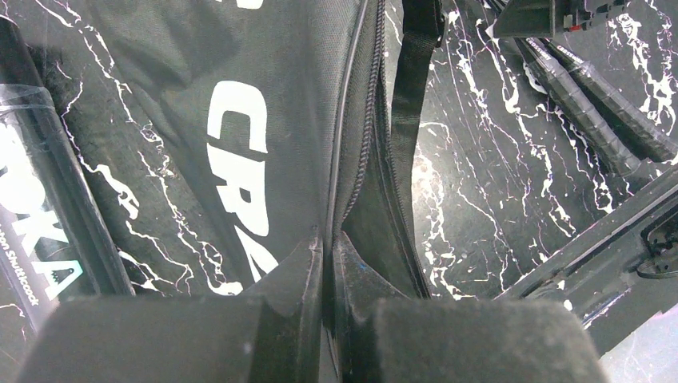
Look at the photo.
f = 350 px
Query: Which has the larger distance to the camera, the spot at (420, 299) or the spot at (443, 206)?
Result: the spot at (443, 206)
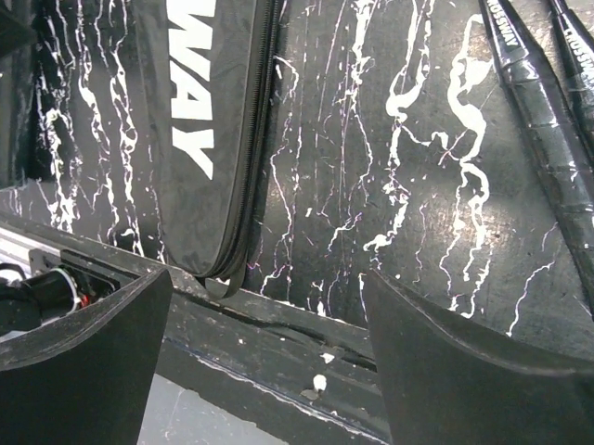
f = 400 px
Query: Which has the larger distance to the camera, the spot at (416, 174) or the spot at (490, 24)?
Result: the spot at (416, 174)
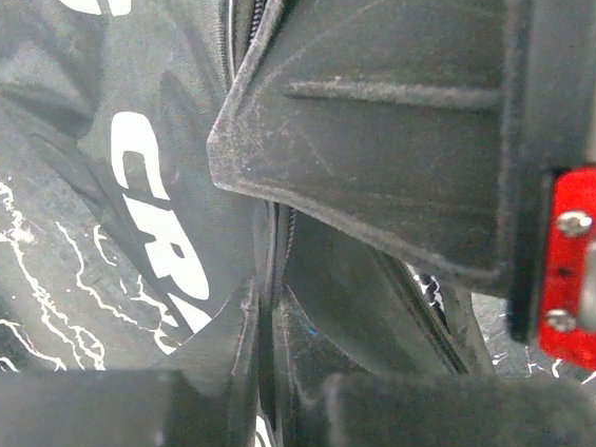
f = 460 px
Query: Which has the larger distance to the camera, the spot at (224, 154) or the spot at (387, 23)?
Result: the spot at (224, 154)
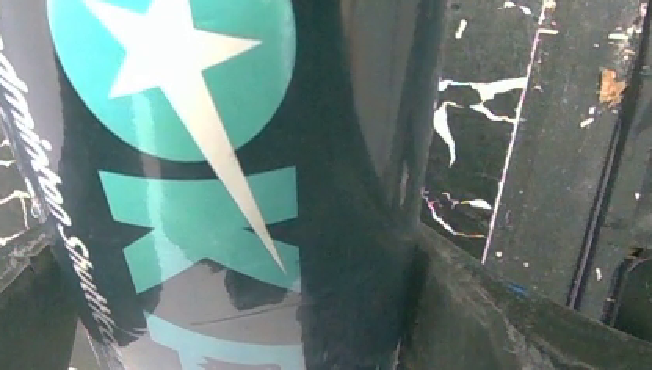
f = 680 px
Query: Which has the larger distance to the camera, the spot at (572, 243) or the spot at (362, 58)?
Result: the spot at (572, 243)
